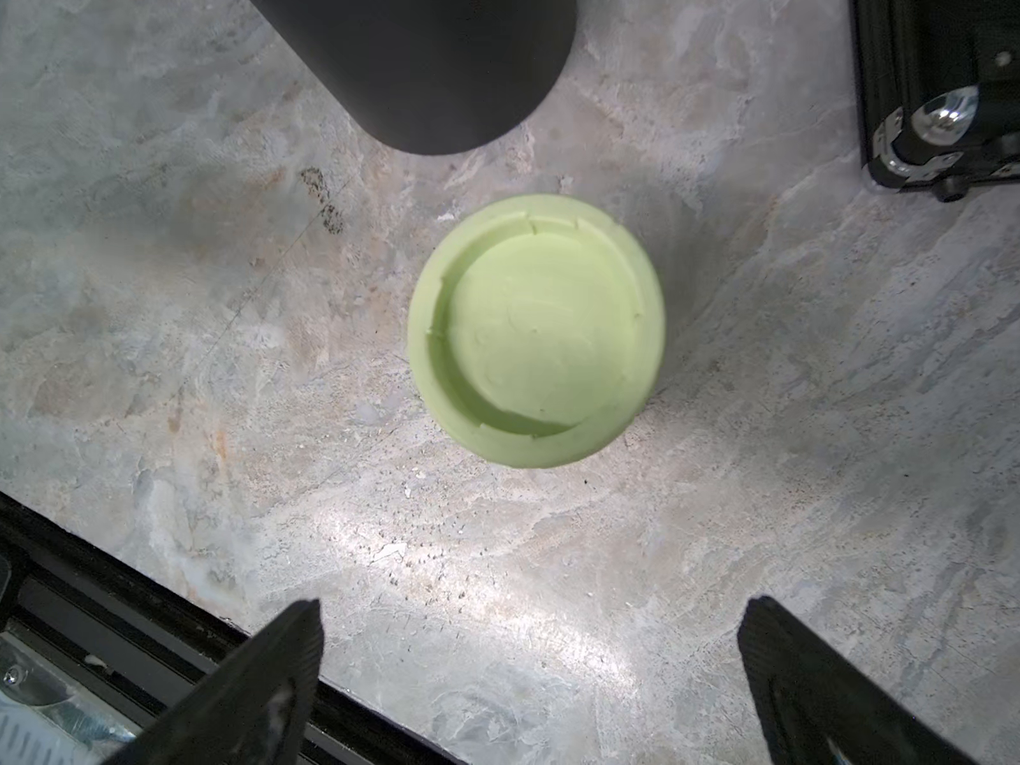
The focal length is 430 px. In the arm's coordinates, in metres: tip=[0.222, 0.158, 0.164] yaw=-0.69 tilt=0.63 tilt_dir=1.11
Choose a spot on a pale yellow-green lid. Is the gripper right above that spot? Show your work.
Pale yellow-green lid: at (535, 306)
Spot straight below the gripper: (570, 511)
Offset right in the picture ≈ -0.002 m
Offset up in the picture ≈ 0.078 m
Picture right, in the arm's axes = (cos(yaw), sin(yaw)) = (cos(-0.69), sin(-0.69)) = (0.771, -0.637)
Picture up, in the arm's axes = (-sin(yaw), cos(yaw)) = (0.637, 0.771)
Move = offset right × picture right + offset up × picture up = -0.002 × (0.771, -0.637) + 0.078 × (0.637, 0.771) = (0.048, 0.061) m
Target = tip + move = (0.222, 0.158) + (0.048, 0.061) = (0.270, 0.219) m
Distance to move = √(0.048² + 0.061²) = 0.078 m
Lined up (within 0.02 m)? 0.078 ≥ 0.02, so no
